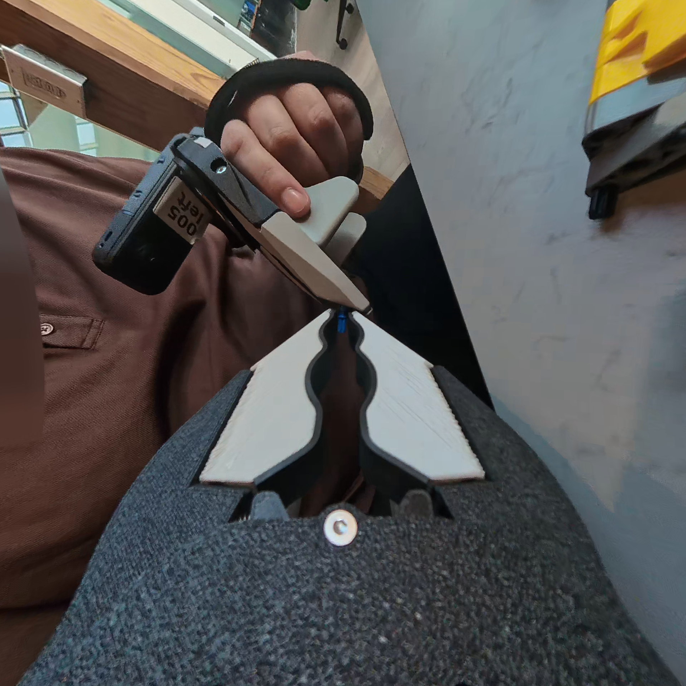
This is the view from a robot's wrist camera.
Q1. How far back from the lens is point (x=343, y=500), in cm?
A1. Approximately 26.0 centimetres.

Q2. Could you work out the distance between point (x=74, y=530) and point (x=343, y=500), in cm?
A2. Around 19.5 centimetres.

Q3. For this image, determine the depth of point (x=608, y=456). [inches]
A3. About 2.5 inches from the camera.

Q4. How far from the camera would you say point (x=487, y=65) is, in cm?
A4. About 11.8 centimetres from the camera.

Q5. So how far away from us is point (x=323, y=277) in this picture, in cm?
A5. Somewhere near 14.0 centimetres.

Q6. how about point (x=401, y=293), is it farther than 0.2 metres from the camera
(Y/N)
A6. Y

